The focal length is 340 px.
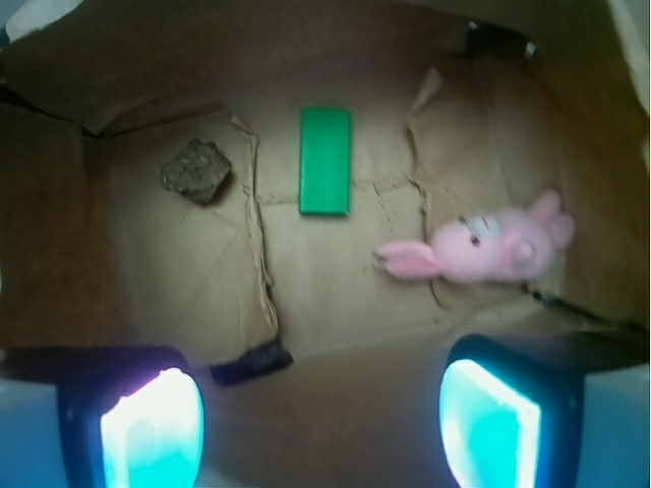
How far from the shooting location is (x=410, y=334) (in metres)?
0.204

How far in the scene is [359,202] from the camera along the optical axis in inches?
8.22

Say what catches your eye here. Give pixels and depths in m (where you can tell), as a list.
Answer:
- pink plush bunny [478, 249]
- paper bag [123, 61]
- green block [323, 162]: 0.199 m
- brown rock [195, 171]: 0.195 m

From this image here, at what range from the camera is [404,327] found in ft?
0.671

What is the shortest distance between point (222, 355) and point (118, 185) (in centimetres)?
12.5

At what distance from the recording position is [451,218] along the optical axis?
0.200 m

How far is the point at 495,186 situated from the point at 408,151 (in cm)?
5.7

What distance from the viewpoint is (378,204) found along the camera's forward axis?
0.683ft

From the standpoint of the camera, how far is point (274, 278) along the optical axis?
20.7 centimetres

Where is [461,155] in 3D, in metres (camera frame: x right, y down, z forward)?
(0.092, -0.057, 0.200)

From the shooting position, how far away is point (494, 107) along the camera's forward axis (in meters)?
0.198

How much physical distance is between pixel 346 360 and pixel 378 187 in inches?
4.24

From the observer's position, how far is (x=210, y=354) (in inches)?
8.06

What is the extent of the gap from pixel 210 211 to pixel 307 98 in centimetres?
9.2

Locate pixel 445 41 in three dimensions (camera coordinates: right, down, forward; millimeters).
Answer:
(81, -124, 192)
